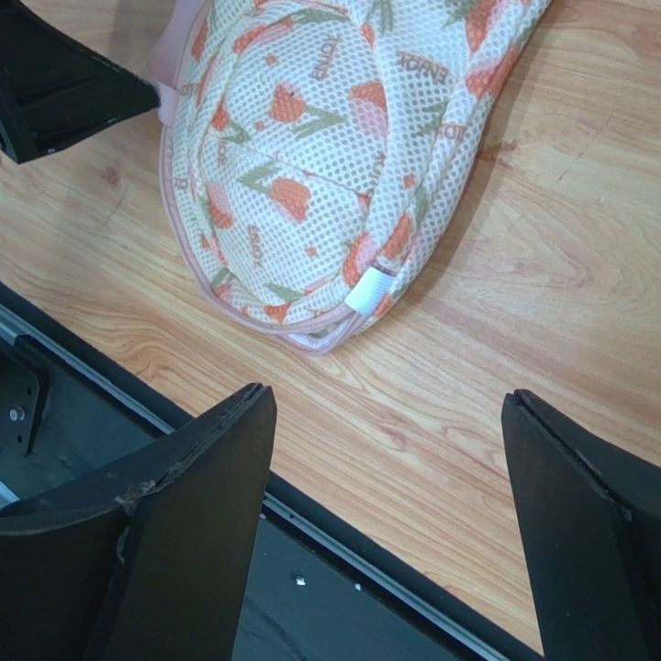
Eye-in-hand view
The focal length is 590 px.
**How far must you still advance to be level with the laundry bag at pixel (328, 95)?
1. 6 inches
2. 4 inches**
1.

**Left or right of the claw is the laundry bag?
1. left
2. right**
1.

